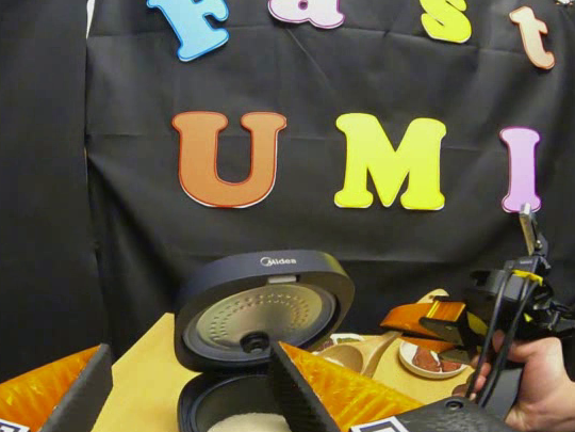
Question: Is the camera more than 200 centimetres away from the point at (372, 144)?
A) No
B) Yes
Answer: A

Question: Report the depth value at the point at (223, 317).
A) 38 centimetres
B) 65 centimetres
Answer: A

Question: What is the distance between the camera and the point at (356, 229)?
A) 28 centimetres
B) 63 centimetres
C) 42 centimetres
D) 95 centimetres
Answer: D

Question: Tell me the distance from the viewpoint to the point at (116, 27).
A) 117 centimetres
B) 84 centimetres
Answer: B

